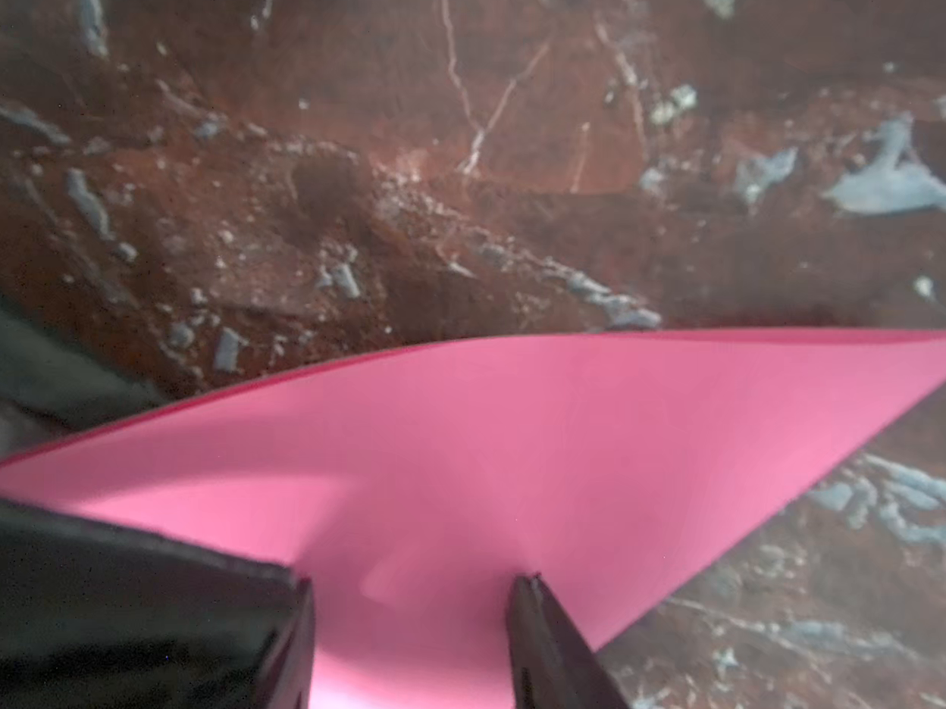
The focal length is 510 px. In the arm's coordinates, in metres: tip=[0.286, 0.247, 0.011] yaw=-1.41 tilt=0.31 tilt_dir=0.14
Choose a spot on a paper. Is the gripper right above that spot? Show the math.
Paper: at (427, 471)
Where the gripper would land: (410, 604)
Gap right in the image: about 0.003 m
Gap up in the image: about 0.025 m
Image right, in the arm's axes = (cos(yaw), sin(yaw)) = (cos(-1.41), sin(-1.41)) = (0.160, -0.987)
Image up, in the arm's axes = (-sin(yaw), cos(yaw)) = (0.987, 0.160)
Move = gap right * image right + gap up * image up = 0.003 * (0.160, -0.987) + 0.025 * (0.987, 0.160) = (0.025, 0.001) m
Target = tip + move = (0.286, 0.247) + (0.025, 0.001) = (0.311, 0.248) m
Length of the move = sqrt(0.025^2 + 0.001^2) = 0.025 m
Lined up (within 0.02 m)? 0.025 >= 0.02, so no
